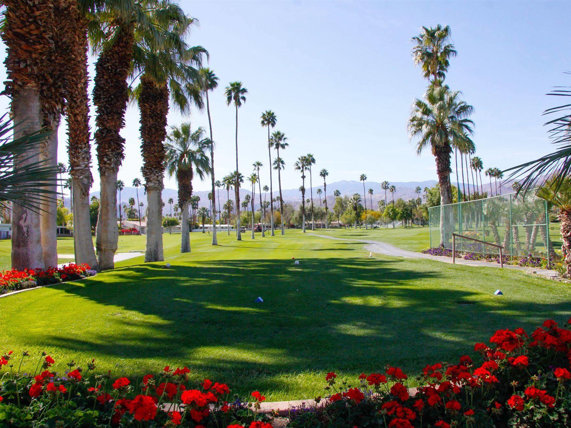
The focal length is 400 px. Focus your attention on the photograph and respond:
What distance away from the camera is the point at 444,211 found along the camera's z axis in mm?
22618

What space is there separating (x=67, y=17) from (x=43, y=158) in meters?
4.24

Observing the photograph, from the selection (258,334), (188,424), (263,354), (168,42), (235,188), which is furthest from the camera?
(235,188)

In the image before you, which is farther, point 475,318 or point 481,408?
point 475,318

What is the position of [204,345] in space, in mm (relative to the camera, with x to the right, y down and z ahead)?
(-1143, 1866, 5628)

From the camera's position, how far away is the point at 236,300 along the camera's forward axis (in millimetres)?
8714

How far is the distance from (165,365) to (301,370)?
1.64 metres

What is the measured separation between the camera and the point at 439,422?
8.44 ft

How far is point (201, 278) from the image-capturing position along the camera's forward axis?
1232 centimetres

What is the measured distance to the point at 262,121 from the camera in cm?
5803

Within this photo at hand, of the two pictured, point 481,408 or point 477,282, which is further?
point 477,282

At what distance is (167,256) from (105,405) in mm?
24131

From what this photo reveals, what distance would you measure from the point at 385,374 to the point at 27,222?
34.9ft

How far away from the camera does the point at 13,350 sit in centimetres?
538

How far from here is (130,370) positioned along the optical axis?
15.1ft

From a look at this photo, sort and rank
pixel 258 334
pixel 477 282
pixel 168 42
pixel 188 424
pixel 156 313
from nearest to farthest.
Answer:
1. pixel 188 424
2. pixel 258 334
3. pixel 156 313
4. pixel 477 282
5. pixel 168 42

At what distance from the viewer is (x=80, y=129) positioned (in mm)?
13542

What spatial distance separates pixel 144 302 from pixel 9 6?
27.6 ft

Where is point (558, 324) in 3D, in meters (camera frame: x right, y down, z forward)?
(4.30, 1.74, 6.07)

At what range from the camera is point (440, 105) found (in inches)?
931

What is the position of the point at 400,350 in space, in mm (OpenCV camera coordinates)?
(1521, 1809, 5173)

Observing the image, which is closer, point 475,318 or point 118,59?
point 475,318

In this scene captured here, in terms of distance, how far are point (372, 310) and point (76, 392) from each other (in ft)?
17.9
